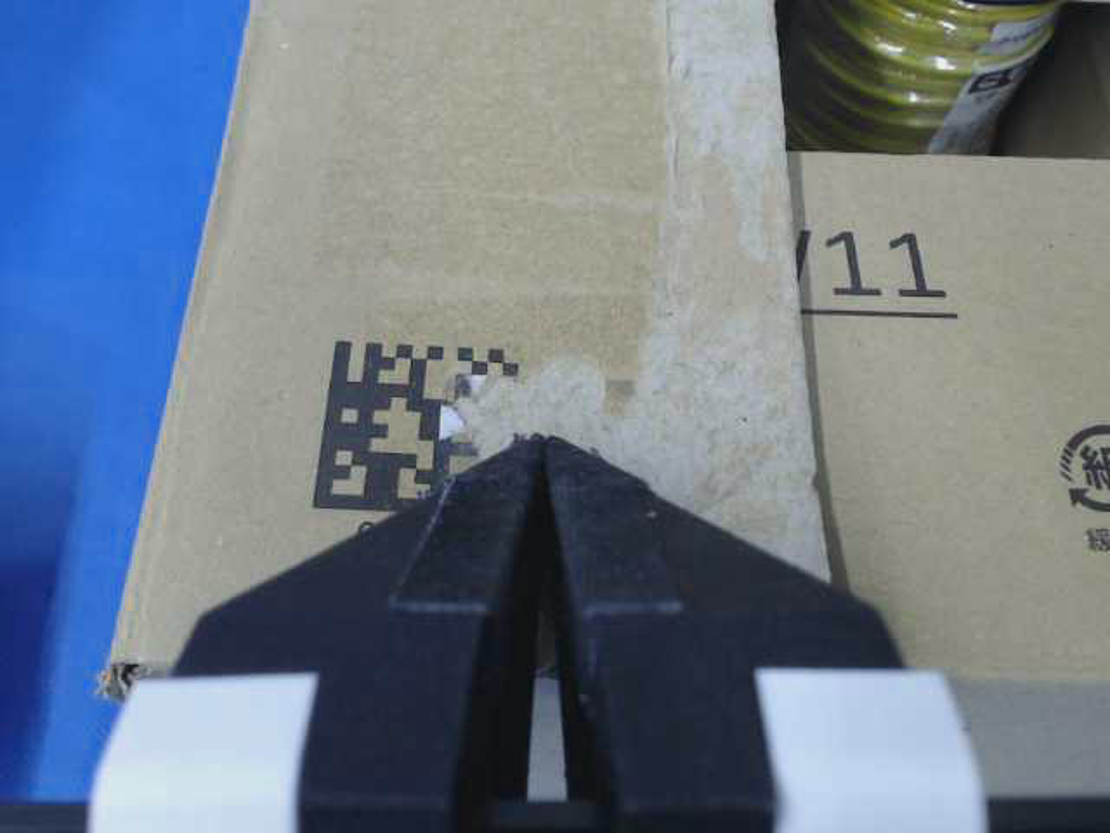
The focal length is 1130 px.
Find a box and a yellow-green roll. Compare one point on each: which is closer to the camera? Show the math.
Box: pixel (498, 217), depth ≈ 16.7 cm
Yellow-green roll: pixel (888, 77), depth ≈ 30.9 cm
Comparison: 16.7 < 30.9
Answer: box
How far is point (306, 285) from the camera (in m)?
0.160
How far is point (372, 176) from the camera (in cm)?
16.9
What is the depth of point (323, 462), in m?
0.148
